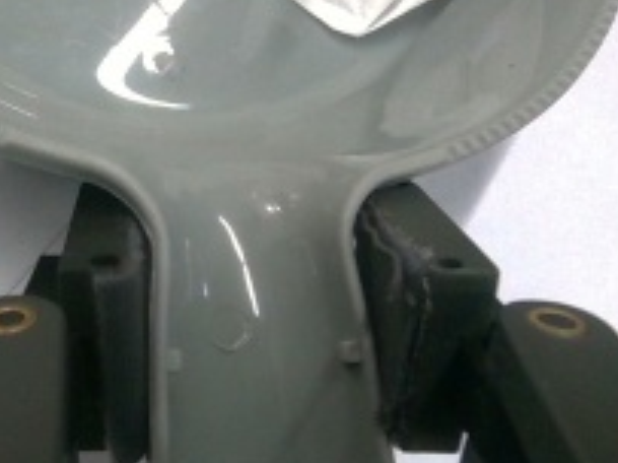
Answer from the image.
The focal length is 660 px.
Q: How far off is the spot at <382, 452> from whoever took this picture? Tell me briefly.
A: Estimated at 8.8 cm.
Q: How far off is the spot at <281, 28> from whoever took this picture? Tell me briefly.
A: Estimated at 12.7 cm.
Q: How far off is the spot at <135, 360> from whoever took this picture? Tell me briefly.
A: Estimated at 8.1 cm.
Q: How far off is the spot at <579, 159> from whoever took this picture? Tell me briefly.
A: Estimated at 15.8 cm.
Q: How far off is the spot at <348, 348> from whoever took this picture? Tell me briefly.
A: Estimated at 9.3 cm.
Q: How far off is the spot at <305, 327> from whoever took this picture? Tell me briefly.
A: Estimated at 9.4 cm.
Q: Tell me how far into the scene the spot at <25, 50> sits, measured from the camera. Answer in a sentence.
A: The camera is 10.7 cm from the spot at <25, 50>.
